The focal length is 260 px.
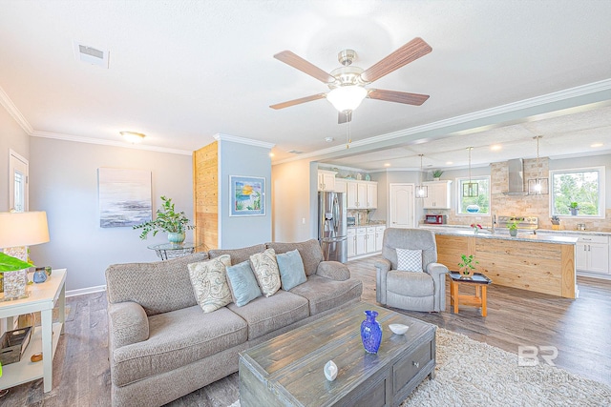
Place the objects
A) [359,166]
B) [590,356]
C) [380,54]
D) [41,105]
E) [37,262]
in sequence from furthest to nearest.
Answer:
[359,166] → [37,262] → [41,105] → [590,356] → [380,54]

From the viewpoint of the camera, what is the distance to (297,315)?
2.56m

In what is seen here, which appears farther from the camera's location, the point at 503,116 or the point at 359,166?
the point at 359,166

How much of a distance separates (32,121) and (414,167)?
25.7 ft

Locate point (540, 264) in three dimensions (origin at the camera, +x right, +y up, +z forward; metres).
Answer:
(3.74, -0.97, 4.10)

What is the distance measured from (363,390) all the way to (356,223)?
20.0 ft

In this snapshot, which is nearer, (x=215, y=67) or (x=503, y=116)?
(x=215, y=67)

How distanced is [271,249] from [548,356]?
2.91 metres

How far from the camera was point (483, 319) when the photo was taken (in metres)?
3.15

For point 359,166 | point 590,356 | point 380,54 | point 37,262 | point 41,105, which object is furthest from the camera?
point 359,166

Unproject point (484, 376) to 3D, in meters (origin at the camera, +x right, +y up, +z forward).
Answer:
(1.46, -1.41, 2.11)

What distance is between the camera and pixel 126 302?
217cm

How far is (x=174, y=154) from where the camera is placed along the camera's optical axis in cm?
514

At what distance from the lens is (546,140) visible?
4.51m

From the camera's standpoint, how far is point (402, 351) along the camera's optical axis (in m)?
1.78

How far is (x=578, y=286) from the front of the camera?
446 centimetres

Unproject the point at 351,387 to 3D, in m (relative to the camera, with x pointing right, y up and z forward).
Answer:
(0.26, -1.02, 1.44)

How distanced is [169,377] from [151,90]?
8.34 ft

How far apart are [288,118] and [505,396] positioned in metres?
3.41

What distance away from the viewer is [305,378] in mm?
1500

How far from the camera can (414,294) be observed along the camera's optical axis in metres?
3.35

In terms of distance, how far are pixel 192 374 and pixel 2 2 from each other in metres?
2.60

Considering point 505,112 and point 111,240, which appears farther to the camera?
point 111,240
